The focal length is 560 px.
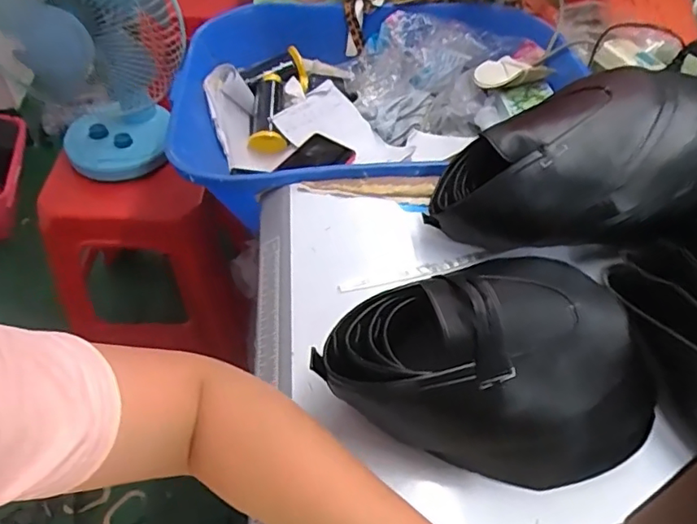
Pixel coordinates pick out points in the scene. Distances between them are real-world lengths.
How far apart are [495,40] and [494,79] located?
0.159m

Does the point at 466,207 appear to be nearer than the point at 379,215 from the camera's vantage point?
Yes

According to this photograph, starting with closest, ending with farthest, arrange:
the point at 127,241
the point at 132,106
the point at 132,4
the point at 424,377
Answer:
the point at 424,377 → the point at 132,4 → the point at 132,106 → the point at 127,241

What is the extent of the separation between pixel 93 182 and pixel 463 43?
72.0 cm

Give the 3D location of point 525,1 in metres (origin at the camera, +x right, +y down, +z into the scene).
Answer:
(0.352, -0.518, 1.111)

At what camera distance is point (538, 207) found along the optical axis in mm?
554

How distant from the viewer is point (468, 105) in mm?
945

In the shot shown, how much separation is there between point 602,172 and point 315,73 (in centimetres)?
63.8

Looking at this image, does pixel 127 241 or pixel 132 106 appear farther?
pixel 127 241

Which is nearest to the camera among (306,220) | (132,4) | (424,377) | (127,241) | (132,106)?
(424,377)

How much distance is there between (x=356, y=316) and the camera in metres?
0.460

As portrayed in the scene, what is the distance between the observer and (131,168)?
1.012 m

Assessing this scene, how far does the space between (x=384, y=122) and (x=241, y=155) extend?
0.826 feet

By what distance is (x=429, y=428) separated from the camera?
1.427ft

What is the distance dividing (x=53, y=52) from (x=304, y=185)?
0.466m

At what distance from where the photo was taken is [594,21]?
1.025 metres

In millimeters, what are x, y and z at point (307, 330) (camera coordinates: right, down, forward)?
(-40, 66, 538)

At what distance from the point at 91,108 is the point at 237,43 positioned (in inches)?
10.70

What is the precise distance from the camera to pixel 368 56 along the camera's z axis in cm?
100.5

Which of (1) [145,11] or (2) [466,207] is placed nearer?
(2) [466,207]

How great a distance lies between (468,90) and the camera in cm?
95.2

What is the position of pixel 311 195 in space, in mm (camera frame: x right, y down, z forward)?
(-44, -79, 668)

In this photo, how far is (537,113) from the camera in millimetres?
612
